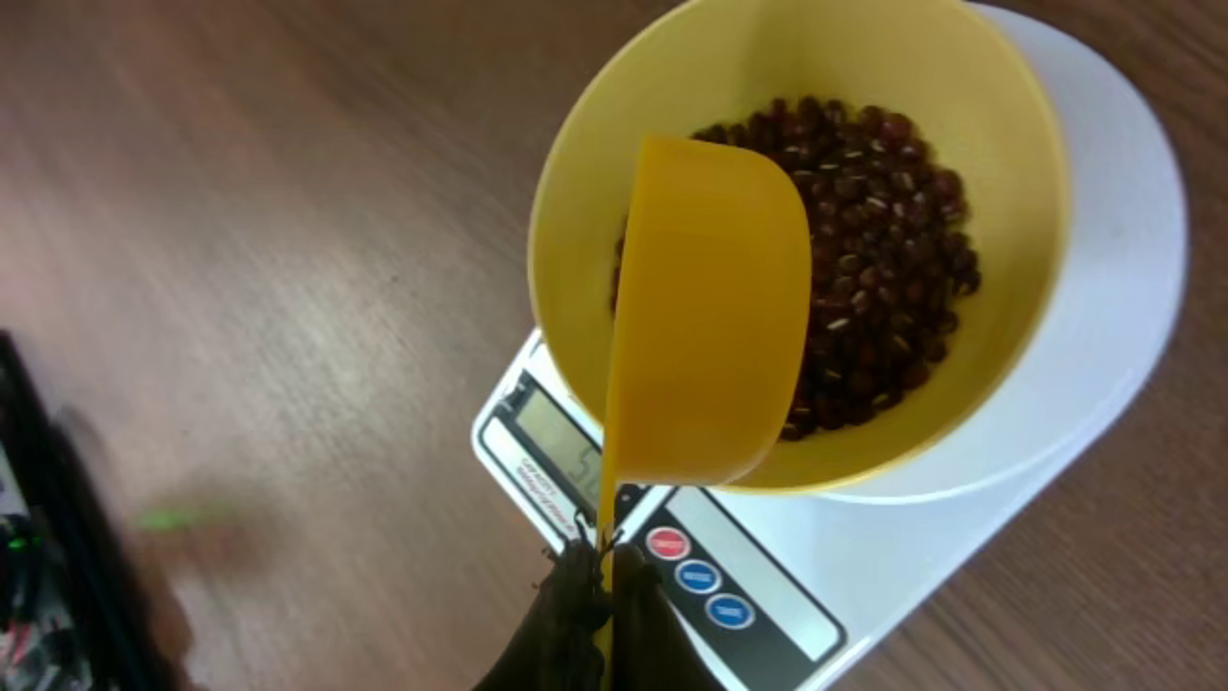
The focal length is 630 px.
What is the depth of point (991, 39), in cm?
13.1
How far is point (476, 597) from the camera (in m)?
0.266
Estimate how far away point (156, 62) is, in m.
0.411
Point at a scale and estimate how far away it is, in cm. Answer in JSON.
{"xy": [799, 572], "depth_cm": 18.9}
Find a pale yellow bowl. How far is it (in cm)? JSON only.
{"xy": [910, 56], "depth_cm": 15.4}
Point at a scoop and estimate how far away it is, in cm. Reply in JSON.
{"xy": [714, 285], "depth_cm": 9.0}
